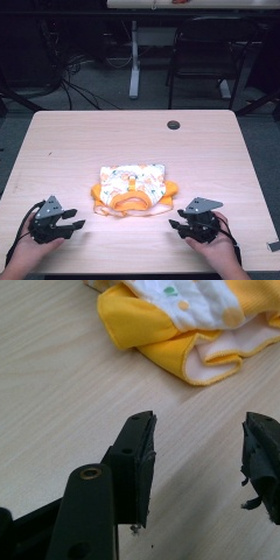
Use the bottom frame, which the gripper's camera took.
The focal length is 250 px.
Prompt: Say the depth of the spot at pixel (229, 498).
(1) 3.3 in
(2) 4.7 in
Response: 2

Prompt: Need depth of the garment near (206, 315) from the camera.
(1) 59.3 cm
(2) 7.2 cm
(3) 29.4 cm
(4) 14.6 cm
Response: 4

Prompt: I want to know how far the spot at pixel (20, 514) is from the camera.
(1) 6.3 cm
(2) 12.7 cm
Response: 2

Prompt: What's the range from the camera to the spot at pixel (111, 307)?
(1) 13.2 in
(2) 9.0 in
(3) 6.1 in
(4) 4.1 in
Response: 3

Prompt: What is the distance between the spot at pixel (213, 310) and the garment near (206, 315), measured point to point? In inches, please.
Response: 0.2 in.

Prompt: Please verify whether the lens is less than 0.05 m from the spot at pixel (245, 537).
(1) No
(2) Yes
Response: 1

